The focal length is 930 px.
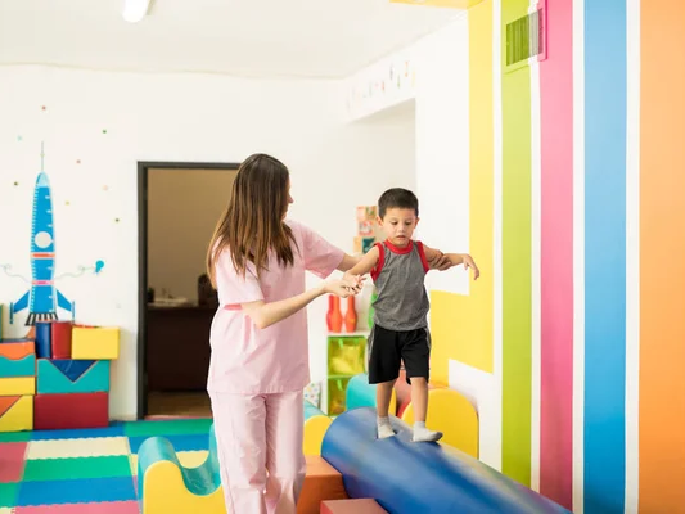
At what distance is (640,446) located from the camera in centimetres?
349

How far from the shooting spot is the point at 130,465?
5.90m

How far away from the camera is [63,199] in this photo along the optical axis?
736 cm

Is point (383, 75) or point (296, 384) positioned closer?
point (296, 384)

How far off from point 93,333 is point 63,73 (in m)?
2.05

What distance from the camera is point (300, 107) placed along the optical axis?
769cm

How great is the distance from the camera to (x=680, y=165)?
3.23 metres

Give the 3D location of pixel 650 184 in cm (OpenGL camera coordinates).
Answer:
(113, 27, -338)

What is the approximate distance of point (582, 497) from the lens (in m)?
3.89

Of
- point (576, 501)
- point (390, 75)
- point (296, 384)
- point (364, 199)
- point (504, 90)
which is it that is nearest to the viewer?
point (296, 384)

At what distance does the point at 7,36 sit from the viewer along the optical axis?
635 cm

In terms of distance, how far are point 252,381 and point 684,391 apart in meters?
1.51

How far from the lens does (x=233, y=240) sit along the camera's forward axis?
3.09 meters

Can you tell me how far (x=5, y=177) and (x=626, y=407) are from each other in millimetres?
5376

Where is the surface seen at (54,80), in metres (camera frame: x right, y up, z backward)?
(-2.26, 1.38, -7.32)

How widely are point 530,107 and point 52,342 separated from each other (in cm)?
436

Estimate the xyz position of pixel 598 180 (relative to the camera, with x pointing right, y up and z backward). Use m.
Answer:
(1.03, 0.31, -3.73)

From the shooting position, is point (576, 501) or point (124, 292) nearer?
point (576, 501)

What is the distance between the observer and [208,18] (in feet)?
18.9

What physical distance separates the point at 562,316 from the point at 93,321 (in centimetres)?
450

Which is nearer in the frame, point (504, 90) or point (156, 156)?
point (504, 90)

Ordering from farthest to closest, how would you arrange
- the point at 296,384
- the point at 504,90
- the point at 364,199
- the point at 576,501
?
1. the point at 364,199
2. the point at 504,90
3. the point at 576,501
4. the point at 296,384

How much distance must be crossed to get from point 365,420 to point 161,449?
1.08 m
